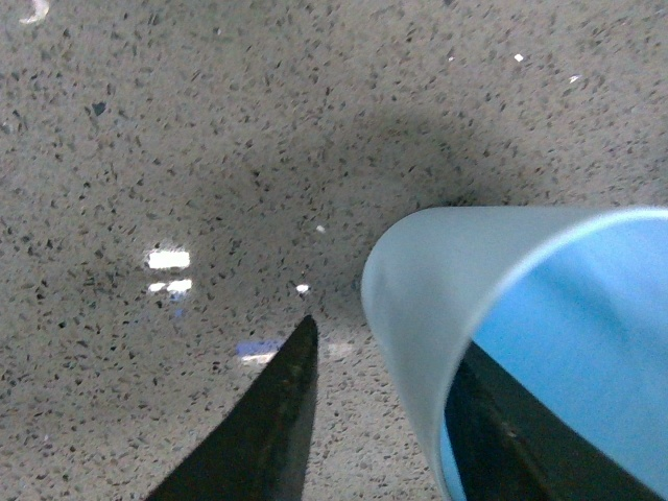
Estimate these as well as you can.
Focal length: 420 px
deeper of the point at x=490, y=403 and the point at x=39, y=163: The point at x=39, y=163.
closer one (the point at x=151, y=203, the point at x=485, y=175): The point at x=151, y=203.
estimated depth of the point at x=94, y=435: 141 millimeters.
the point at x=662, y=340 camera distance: 112 millimeters.
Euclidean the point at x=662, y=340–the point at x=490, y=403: 75 millimeters.
